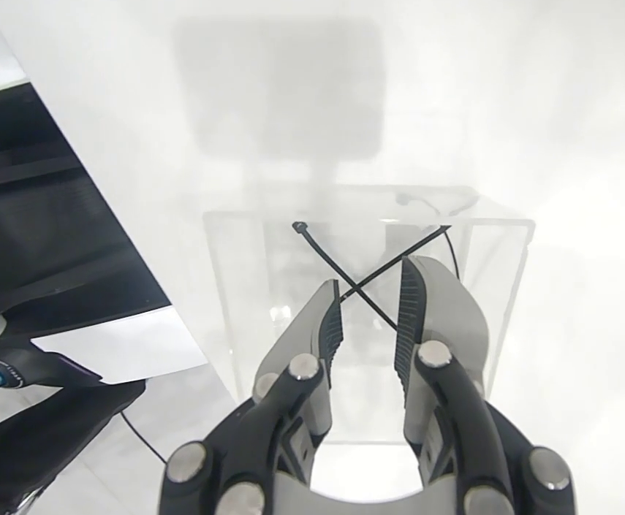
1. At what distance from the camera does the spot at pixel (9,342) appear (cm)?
roughly 60.4cm
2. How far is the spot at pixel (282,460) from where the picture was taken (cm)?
roughly 7.0cm
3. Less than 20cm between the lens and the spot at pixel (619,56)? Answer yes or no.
yes
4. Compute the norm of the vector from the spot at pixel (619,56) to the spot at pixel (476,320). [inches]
roughly 4.1in
